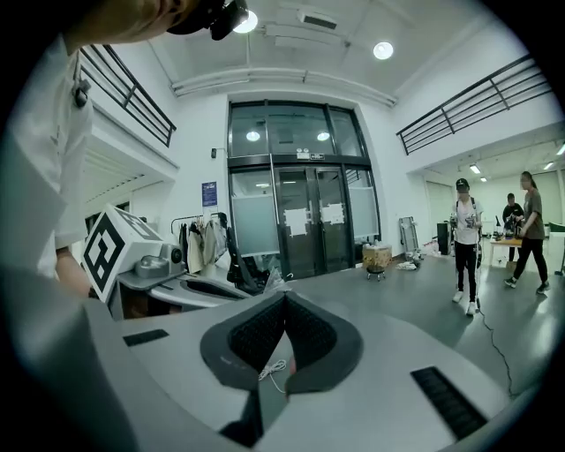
Measured from the camera, pixel (327, 169) is 9.4 feet away.
The z-distance from the camera to pixel (169, 194) is 7.0 feet.
From the camera's viewpoint, the farther of pixel (221, 168) and pixel (274, 184) is pixel (274, 184).
The estimated depth of pixel (364, 237) from the camera is 10.0 feet.
